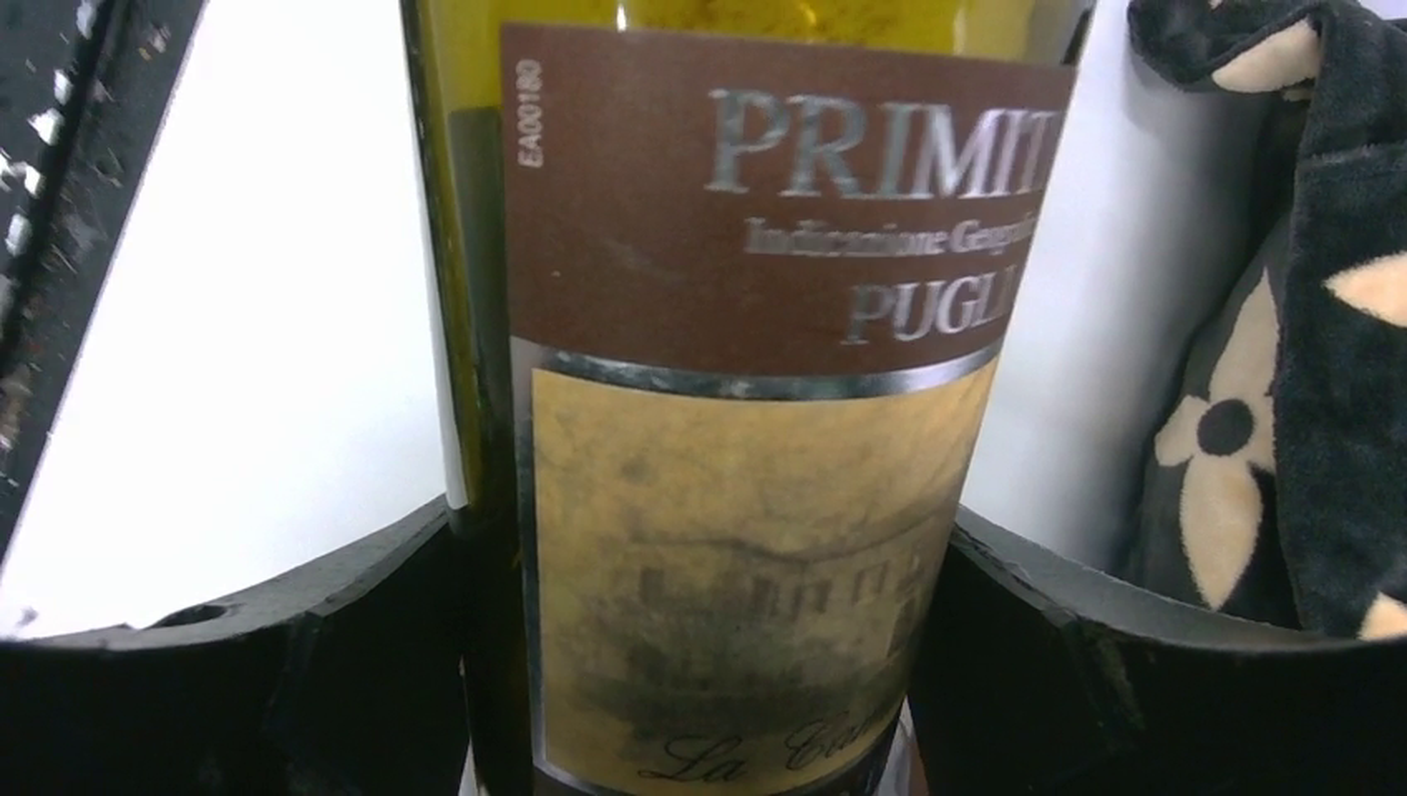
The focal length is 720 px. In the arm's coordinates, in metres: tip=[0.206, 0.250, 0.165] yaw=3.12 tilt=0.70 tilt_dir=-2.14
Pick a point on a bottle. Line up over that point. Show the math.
Bottle: at (735, 183)
Going straight down, the gripper lands at: (691, 480)
Gap right in the picture ≈ -0.026 m, after correcting for the viewing angle (in raw pixels, the point is right of the landing spot)
Gap up in the picture ≈ 0.060 m
Picture right, in the arm's axes = (cos(yaw), sin(yaw)) = (cos(3.12), sin(3.12)) = (-1.000, 0.022)
Picture up, in the arm's axes = (-sin(yaw), cos(yaw)) = (-0.022, -1.000)
Move = gap right × picture right + gap up × picture up = -0.026 × (-1.000, 0.022) + 0.060 × (-0.022, -1.000) = (0.025, -0.061) m
New position = tip + move = (0.206, 0.250) + (0.025, -0.061) = (0.231, 0.189) m
Distance to move = √(0.025² + (-0.061)²) = 0.066 m
Already lined up (within 0.02 m)? 0.066 ≥ 0.02, so no
